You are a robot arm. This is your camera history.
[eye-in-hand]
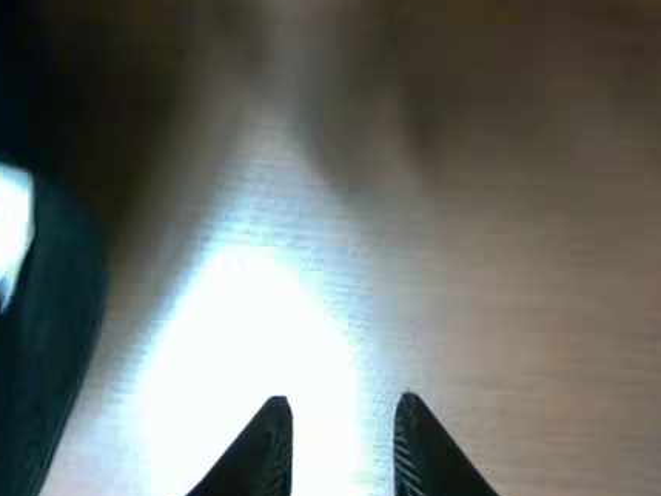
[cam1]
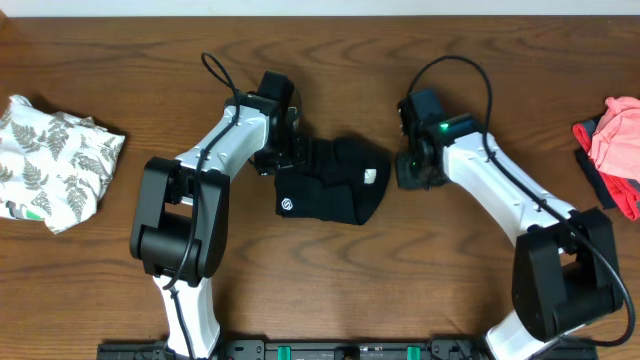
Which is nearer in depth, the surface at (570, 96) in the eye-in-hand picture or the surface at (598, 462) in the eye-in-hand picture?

the surface at (570, 96) in the eye-in-hand picture

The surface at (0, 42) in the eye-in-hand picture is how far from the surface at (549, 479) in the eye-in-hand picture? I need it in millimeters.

210 millimetres

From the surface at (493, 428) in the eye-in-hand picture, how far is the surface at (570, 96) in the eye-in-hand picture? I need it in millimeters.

105 millimetres

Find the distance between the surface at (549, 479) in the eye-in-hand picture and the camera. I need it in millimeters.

168 millimetres

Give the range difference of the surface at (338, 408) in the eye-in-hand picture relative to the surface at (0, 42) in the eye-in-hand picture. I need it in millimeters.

33 millimetres

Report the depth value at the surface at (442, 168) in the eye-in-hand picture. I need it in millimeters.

136 millimetres

